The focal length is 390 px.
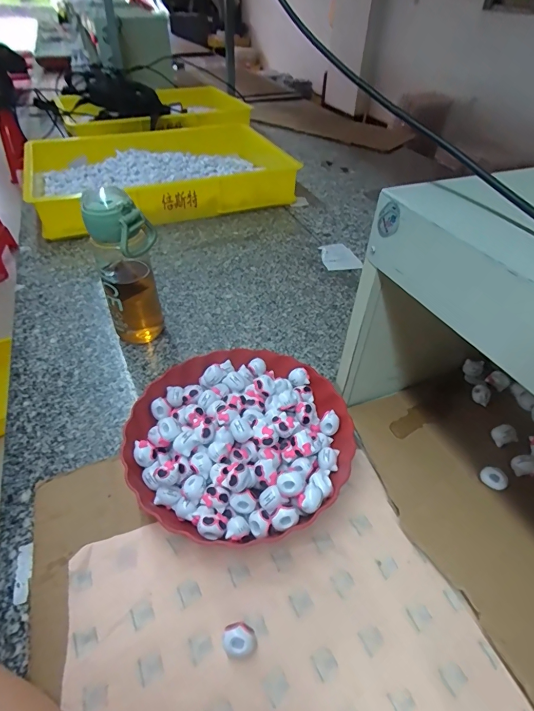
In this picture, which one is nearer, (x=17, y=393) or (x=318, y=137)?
(x=17, y=393)

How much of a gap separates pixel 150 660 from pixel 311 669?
0.426 feet

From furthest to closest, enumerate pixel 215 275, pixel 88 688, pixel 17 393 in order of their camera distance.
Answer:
pixel 215 275, pixel 17 393, pixel 88 688

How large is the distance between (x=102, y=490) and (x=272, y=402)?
20.5 cm

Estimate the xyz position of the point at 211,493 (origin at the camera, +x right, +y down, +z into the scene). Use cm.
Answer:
(-5.3, 13.2, 37.5)

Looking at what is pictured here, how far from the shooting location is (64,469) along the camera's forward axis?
1.441 feet

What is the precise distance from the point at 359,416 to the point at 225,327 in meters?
0.259

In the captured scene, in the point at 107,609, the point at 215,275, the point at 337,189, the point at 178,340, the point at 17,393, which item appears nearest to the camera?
the point at 107,609

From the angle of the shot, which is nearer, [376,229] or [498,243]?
[498,243]

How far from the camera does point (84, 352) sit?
1.876 feet

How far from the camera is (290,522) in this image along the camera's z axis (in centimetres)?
35.7

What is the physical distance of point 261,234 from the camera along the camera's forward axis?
2.751ft

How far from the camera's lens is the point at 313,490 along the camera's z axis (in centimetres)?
36.4

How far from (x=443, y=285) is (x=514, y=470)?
26.4 centimetres

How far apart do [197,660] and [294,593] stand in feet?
0.308

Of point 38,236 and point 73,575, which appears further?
point 38,236

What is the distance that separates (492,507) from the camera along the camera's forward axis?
15.82 inches

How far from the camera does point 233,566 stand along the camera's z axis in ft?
1.203

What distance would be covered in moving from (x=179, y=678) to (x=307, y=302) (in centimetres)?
52.2

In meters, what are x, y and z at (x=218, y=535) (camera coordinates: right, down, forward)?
(-0.043, 0.161, 0.351)

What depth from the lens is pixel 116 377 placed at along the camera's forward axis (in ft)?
1.772

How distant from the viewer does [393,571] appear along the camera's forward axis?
0.366 m

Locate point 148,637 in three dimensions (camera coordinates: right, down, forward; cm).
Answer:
(-9.9, 23.5, 32.7)
